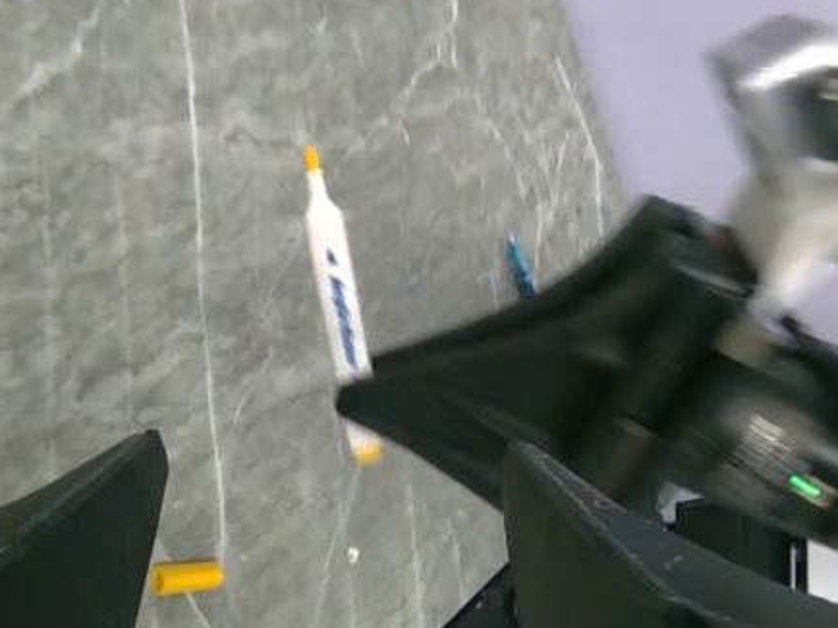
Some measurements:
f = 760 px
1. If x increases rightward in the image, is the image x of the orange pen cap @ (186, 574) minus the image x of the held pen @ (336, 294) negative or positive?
negative
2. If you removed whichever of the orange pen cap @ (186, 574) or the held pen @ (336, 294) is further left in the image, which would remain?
the held pen
